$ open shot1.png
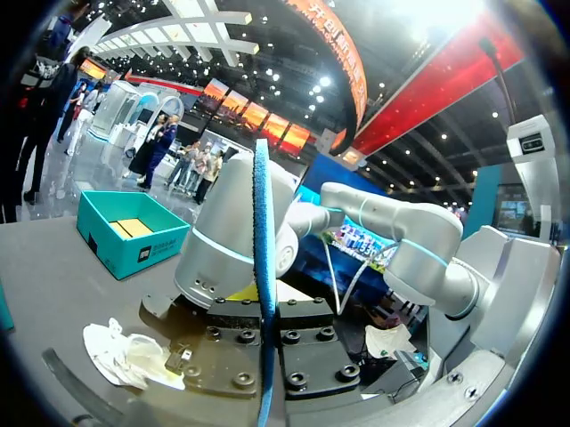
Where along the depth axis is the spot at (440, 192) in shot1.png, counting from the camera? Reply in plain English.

I'd say 439 cm.

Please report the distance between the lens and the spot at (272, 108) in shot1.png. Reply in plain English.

I'd say 562 cm.

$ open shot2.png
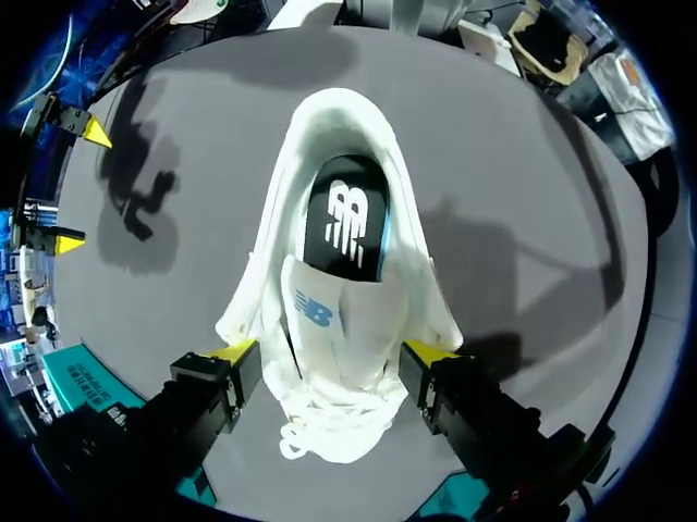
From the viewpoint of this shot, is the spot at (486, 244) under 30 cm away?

yes

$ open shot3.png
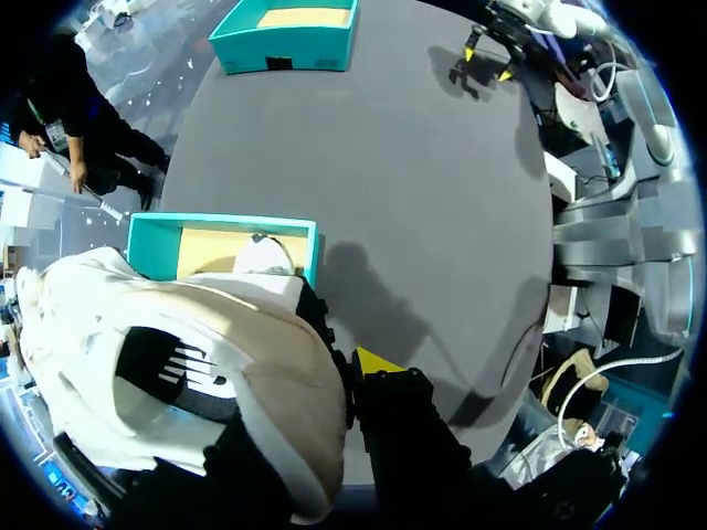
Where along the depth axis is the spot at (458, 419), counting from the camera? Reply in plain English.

44 cm.

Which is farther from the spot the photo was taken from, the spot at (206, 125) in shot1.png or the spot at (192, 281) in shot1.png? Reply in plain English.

The spot at (206, 125) in shot1.png, by depth.

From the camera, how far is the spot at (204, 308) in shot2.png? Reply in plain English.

Maybe 21 cm.

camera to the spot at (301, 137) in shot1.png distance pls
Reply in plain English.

579 cm.

